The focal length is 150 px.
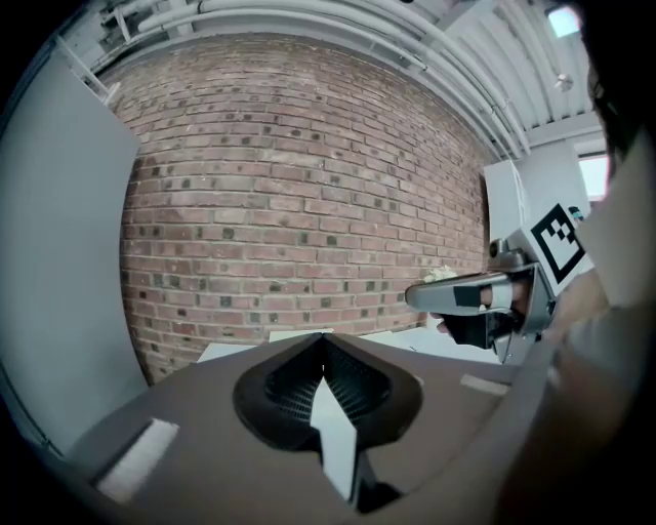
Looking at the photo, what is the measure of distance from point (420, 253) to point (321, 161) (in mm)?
635

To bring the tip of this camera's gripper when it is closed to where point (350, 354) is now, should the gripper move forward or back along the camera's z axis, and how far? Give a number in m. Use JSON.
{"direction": "back", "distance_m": 0.037}

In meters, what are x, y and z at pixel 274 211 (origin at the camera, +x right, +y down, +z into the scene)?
(-0.176, -0.170, 0.508)

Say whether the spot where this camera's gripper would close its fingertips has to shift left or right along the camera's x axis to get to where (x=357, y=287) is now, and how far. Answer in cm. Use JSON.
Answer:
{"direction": "right", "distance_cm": 12.3}

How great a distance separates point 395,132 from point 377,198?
0.428 meters

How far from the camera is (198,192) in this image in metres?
0.425

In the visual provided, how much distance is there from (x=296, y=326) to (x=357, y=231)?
440 millimetres

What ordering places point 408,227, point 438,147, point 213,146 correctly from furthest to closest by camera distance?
point 438,147 > point 408,227 > point 213,146

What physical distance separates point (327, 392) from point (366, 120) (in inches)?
40.67

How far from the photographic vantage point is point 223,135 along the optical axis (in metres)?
0.426

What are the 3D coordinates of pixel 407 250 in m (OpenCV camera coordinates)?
(0.392, -0.047, 0.682)

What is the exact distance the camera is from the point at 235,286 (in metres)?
0.487

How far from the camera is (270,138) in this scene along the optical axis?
0.478m

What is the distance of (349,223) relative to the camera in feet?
1.929

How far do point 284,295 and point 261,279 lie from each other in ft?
0.325

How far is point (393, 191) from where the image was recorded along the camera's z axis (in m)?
0.640

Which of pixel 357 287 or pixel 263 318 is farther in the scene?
pixel 357 287

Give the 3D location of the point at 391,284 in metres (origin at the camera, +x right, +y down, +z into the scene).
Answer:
(0.300, 0.110, 0.667)

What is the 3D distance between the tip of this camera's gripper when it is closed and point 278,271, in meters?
0.450

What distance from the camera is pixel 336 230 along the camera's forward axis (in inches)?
22.64

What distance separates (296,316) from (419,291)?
496mm

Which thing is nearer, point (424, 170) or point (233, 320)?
point (233, 320)

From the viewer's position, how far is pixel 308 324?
0.569 metres

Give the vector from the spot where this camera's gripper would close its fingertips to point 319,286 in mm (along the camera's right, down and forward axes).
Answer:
(-30, 45, 462)

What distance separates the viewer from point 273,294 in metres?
0.526

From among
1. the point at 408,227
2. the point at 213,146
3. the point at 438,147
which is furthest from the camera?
the point at 438,147

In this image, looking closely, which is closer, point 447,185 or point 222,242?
point 222,242
